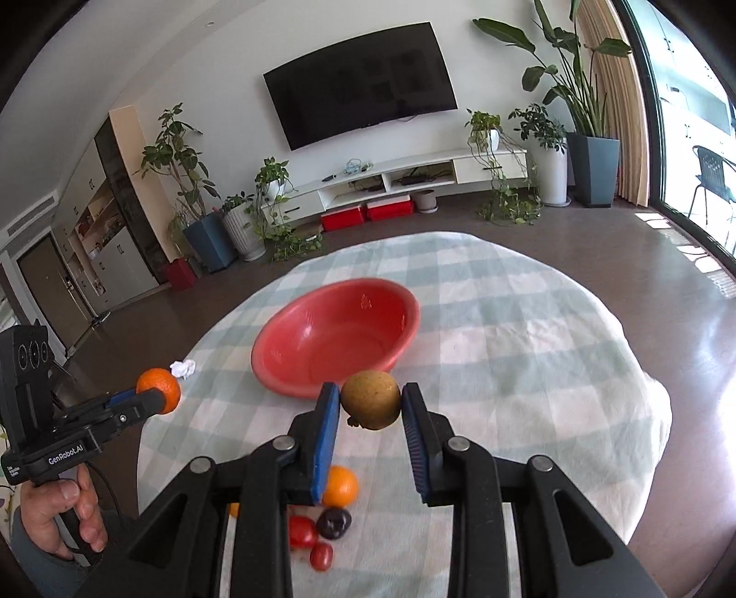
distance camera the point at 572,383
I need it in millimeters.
218
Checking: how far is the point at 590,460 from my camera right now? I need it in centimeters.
15.6
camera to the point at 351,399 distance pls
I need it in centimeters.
11.5
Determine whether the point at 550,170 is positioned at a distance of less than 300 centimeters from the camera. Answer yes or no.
yes
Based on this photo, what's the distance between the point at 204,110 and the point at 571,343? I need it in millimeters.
2975
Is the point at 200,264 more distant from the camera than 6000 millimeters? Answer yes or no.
no
